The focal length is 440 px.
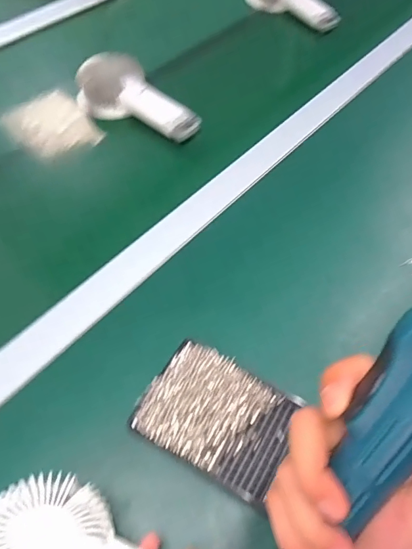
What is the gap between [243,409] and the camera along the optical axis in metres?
0.359

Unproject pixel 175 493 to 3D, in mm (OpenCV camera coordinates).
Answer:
(-24, 178, 354)

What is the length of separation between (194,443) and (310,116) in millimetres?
463

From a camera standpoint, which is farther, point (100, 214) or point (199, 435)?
point (100, 214)

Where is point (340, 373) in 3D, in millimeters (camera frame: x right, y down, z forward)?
(65, 48, 204)

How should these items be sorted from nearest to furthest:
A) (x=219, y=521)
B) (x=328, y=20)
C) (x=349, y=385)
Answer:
(x=349, y=385) → (x=219, y=521) → (x=328, y=20)

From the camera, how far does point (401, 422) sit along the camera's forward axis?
179 millimetres

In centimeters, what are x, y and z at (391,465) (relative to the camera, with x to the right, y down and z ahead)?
(8.2, 8.4, 18.4)

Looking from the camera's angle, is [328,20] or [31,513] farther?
[328,20]

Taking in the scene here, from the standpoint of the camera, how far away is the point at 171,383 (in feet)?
1.183

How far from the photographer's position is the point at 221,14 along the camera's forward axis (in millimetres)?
1016

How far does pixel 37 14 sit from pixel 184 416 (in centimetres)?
70.4

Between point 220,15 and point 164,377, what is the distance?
93.8cm

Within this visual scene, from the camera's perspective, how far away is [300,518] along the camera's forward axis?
203 mm

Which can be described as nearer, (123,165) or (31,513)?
(31,513)

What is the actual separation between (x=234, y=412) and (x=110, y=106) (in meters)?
0.439

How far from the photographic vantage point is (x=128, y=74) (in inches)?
23.26

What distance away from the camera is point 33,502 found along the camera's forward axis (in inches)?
11.47

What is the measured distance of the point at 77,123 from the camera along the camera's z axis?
61.0 cm

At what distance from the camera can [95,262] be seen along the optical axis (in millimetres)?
521

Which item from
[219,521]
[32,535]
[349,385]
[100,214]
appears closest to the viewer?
[349,385]

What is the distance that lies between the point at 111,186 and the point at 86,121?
0.413 ft
